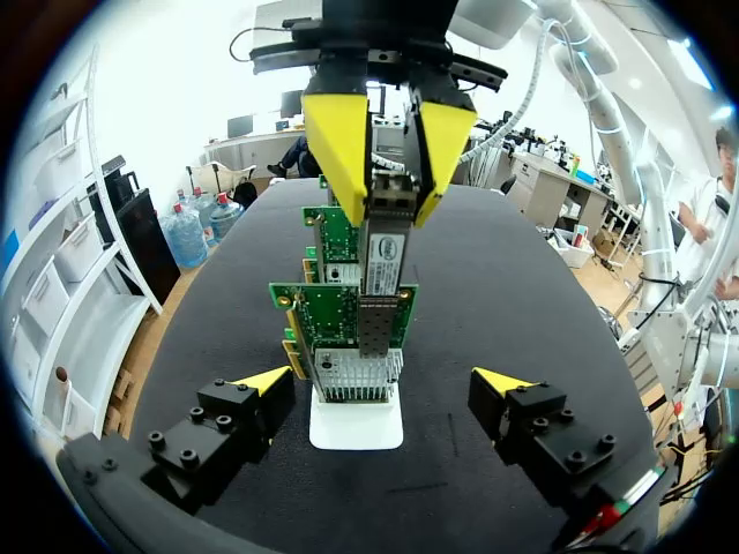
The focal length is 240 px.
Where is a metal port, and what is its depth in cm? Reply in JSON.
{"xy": [375, 335], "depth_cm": 10.8}
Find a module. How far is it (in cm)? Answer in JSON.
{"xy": [381, 257], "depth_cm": 8.2}
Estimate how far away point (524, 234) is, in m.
0.476
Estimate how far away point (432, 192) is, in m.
0.072
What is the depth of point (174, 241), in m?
1.251
